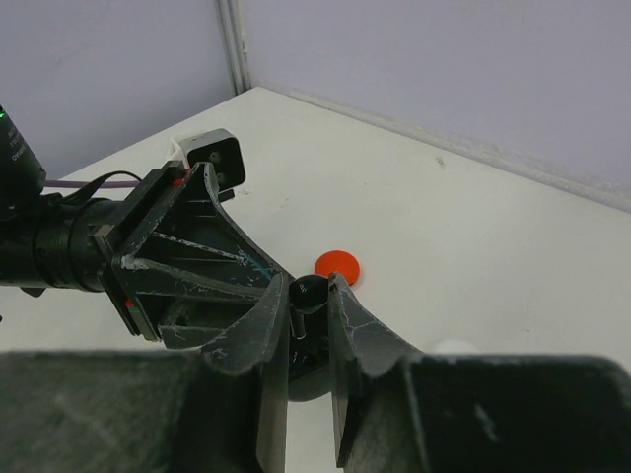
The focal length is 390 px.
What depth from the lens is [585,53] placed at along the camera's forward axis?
41.9cm

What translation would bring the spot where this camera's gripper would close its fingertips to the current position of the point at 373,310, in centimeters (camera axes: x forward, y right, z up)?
(24.0, 6.0, -5.7)

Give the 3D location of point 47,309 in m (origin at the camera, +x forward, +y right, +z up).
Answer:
(0.412, -0.290, -0.078)

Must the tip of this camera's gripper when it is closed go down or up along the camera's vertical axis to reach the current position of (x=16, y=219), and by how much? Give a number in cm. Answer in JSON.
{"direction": "up", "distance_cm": 2.8}

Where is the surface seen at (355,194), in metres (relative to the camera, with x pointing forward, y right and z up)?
(0.529, 0.055, 0.059)

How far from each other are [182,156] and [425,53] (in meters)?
0.421

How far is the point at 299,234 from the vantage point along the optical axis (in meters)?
0.479

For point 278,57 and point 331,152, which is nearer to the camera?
point 331,152

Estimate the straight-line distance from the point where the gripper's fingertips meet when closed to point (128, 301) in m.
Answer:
0.103

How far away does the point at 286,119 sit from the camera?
2.295 feet

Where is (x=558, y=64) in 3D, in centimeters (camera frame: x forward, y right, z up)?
(44.0, 28.1, 20.0)

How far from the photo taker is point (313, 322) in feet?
0.568

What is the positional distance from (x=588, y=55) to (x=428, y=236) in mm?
261

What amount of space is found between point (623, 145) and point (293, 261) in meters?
0.407

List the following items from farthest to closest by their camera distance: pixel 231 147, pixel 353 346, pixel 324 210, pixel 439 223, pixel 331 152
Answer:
pixel 331 152, pixel 324 210, pixel 439 223, pixel 231 147, pixel 353 346

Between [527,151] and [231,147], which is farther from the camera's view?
[527,151]

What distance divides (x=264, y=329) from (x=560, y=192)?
0.544 metres

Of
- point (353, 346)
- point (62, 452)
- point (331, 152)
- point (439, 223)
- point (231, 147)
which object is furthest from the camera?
point (331, 152)

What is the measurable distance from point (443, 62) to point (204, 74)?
475 mm

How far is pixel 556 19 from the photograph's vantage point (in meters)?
0.418

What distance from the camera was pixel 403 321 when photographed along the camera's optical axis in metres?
0.379

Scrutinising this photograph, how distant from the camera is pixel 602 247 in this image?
0.434m

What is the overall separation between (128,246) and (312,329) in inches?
3.76

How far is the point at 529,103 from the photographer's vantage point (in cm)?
48.5

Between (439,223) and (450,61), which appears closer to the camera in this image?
(439,223)

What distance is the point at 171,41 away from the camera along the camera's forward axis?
0.693 meters

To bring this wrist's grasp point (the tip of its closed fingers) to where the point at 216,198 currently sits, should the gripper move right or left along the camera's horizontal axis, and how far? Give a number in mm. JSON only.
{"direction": "left", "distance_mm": 55}
